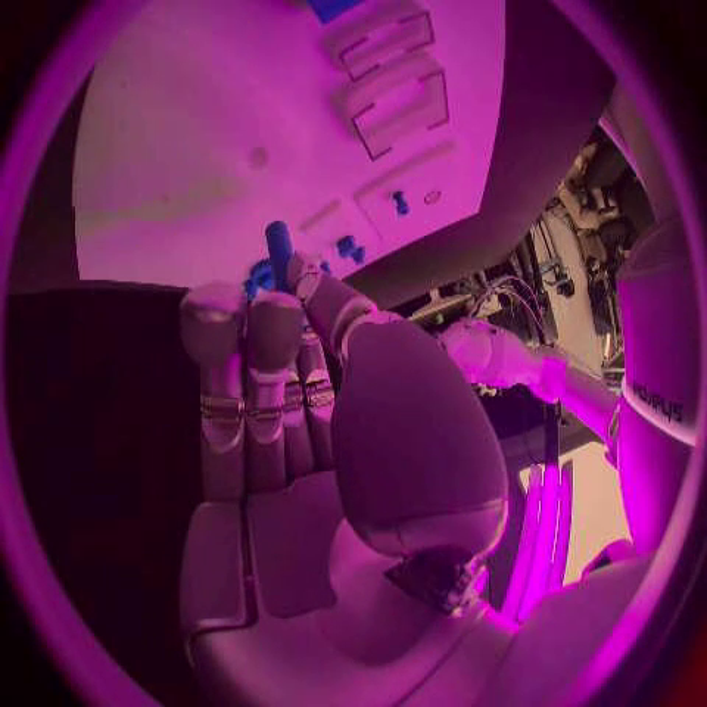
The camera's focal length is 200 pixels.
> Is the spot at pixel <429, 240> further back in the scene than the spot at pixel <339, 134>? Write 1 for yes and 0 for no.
1
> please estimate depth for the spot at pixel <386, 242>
29.3cm
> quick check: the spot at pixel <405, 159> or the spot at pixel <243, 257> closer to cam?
the spot at pixel <405, 159>
